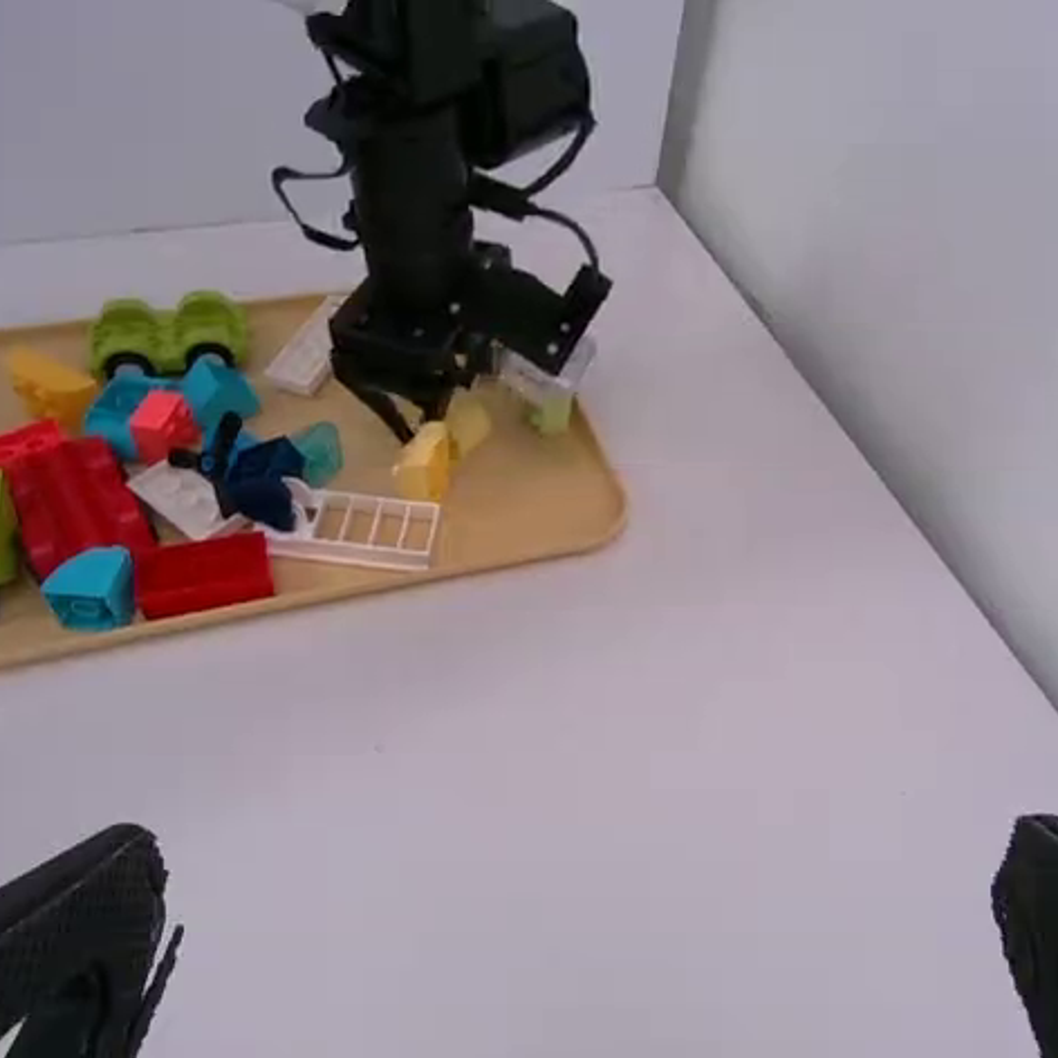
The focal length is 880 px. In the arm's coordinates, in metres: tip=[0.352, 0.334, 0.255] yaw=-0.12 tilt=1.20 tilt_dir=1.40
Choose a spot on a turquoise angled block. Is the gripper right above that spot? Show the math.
Turquoise angled block: pixel (88, 592)
Where the gripper would land: below the image
Offset right in the image ≈ -0.210 m
Offset up in the image ≈ 0.227 m
Image right, in the arm's axes = (cos(yaw), sin(yaw)) = (cos(-0.12), sin(-0.12)) = (0.993, -0.120)
Image up, in the arm's axes = (-sin(yaw), cos(yaw)) = (0.120, 0.993)
Move = offset right × image right + offset up × image up = -0.210 × (0.993, -0.120) + 0.227 × (0.120, 0.993) = (-0.181, 0.251) m
New position = tip + move = (0.352, 0.334) + (-0.181, 0.251) = (0.171, 0.585) m
Length of the move = √((-0.181)² + 0.251²) = 0.309 m
Lined up (within 0.02 m)? 0.309 ≥ 0.02, so no
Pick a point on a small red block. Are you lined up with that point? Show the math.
Small red block: pixel (198, 577)
Where the gripper would land: below the image
Offset right in the image ≈ -0.166 m
Offset up in the image ≈ 0.248 m
Image right, in the arm's axes = (cos(yaw), sin(yaw)) = (cos(-0.12), sin(-0.12)) = (0.993, -0.120)
Image up, in the arm's axes = (-sin(yaw), cos(yaw)) = (0.120, 0.993)
Move = offset right × image right + offset up × image up = -0.166 × (0.993, -0.120) + 0.248 × (0.120, 0.993) = (-0.135, 0.266) m
New position = tip + move = (0.352, 0.334) + (-0.135, 0.266) = (0.217, 0.600) m
Length of the move = √((-0.135)² + 0.266²) = 0.298 m
Lined up (within 0.02 m)? 0.298 ≥ 0.02, so no
